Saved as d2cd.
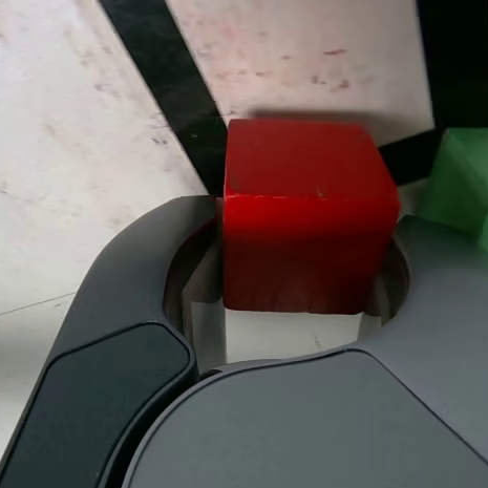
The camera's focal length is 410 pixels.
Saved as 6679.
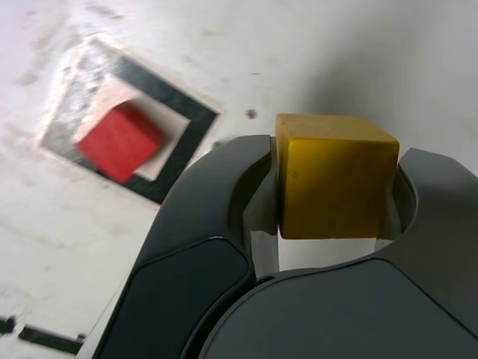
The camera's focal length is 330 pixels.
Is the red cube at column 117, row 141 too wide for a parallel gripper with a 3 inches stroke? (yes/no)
no
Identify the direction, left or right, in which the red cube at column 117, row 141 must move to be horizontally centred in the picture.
right
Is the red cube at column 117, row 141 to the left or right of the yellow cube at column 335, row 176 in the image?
left
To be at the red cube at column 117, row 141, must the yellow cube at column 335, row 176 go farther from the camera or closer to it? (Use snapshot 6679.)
farther
